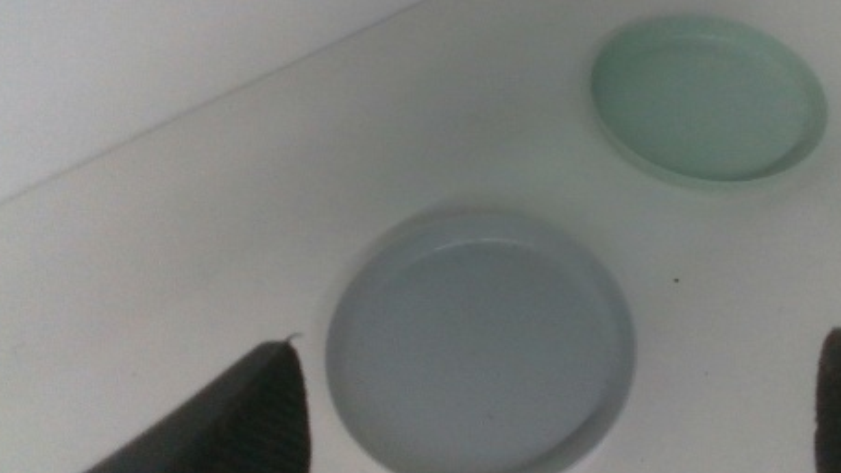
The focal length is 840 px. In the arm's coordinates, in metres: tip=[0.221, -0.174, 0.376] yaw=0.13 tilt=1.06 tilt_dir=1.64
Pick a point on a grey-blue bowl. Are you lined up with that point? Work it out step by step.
Grey-blue bowl: pixel (481, 350)
Where the gripper would land if lowered vertically: below the image
Error right in the image ≈ -0.004 m
Error up in the image ≈ 0.209 m
Image right, in the arm's axes = (cos(yaw), sin(yaw)) = (cos(0.13), sin(0.13)) = (0.992, 0.130)
Image up, in the arm's axes = (-sin(yaw), cos(yaw)) = (-0.130, 0.992)
Move = error right · image right + error up · image up = -0.004 · (0.992, 0.130) + 0.209 · (-0.130, 0.992) = (-0.031, 0.207) m
Goal = tip + move = (0.221, -0.174) + (-0.031, 0.207) = (0.190, 0.033) m
Distance to move = √((-0.031)² + 0.207²) = 0.209 m
Lined up (within 0.02 m)? 0.209 ≥ 0.02, so no
